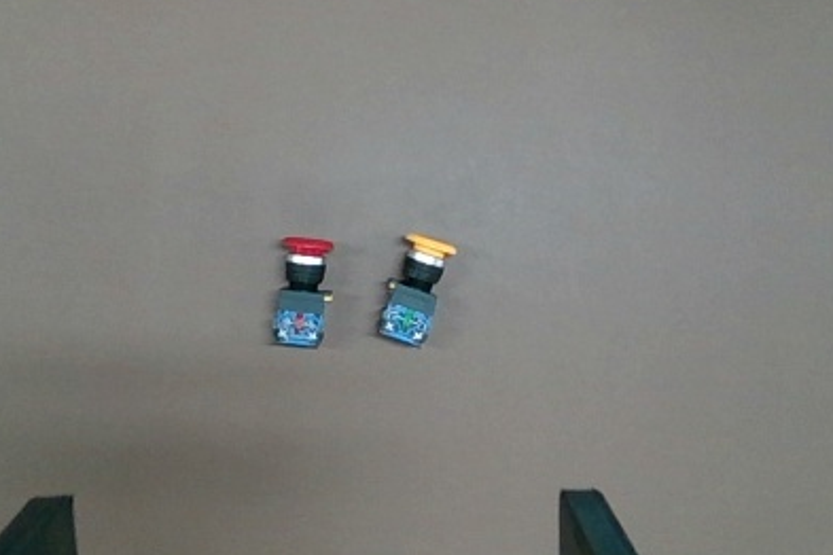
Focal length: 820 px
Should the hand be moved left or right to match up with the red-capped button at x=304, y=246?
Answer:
The red-capped button at x=304, y=246? left.
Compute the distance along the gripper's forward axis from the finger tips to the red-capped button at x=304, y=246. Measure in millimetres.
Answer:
Still 431 millimetres.
